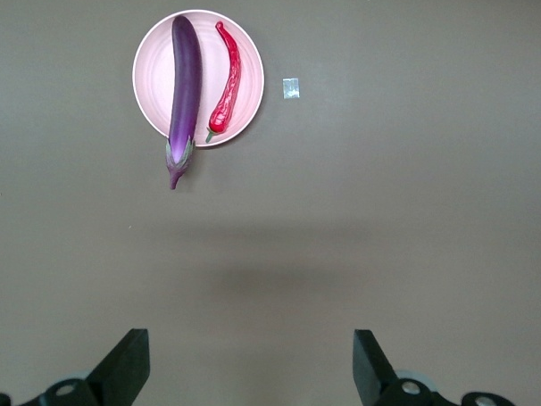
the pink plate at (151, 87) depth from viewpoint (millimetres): 539
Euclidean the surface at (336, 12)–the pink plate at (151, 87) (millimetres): 306
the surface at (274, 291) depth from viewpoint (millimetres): 589
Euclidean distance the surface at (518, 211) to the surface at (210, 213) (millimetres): 504
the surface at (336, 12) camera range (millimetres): 524
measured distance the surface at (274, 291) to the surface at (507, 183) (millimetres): 420
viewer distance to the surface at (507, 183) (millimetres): 550
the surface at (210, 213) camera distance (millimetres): 574
